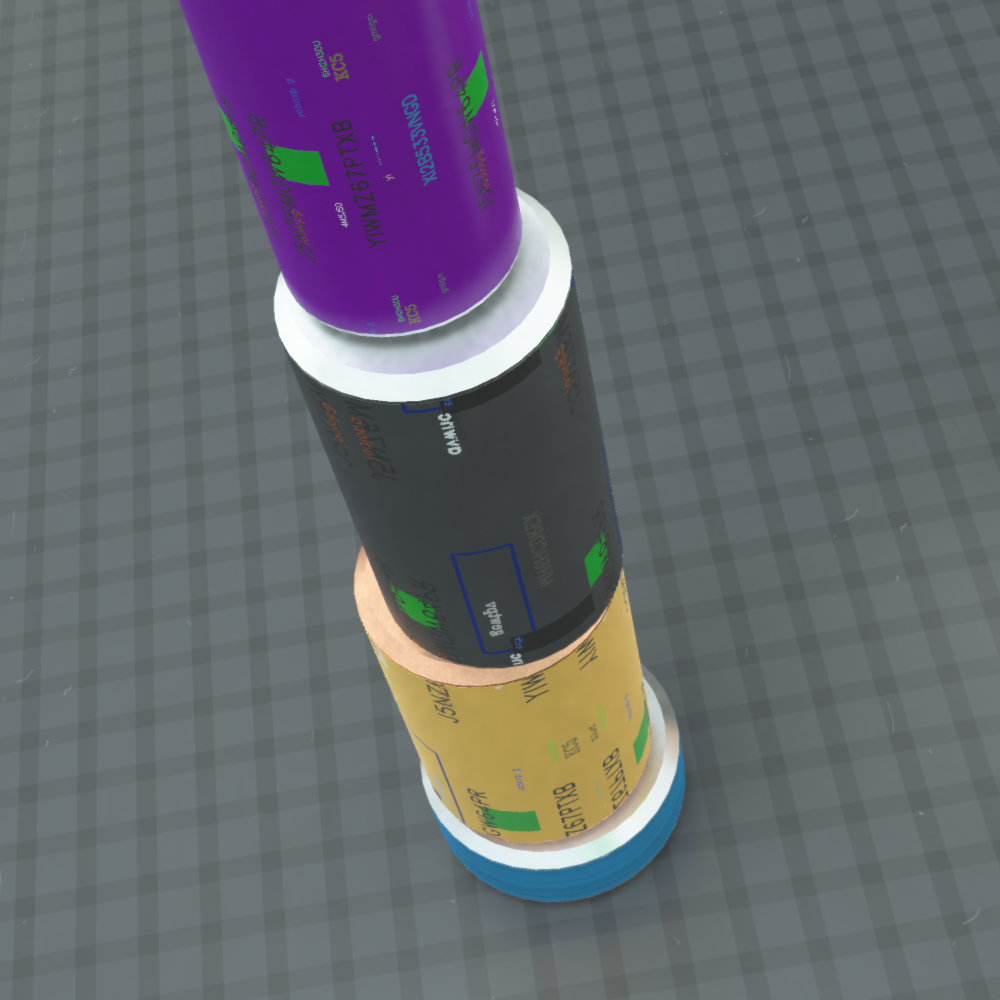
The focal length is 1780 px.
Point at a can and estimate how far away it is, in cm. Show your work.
Pixel: (474, 461)
Opposite edges: (341, 491), (595, 400)
Apparent size = √((595 − 341)² + (491 − 400)²) = 270 px
True size ≈ 6.3 cm
Distance from the camera = focal length × true size / apparent size = 1780 × 6.3 / 270 = 41.5 cm
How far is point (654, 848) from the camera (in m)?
0.578
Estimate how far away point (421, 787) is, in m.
0.614
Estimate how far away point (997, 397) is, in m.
0.669
